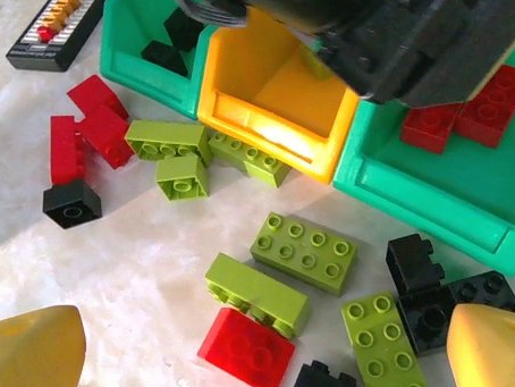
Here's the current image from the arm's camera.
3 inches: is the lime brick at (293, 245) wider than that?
no

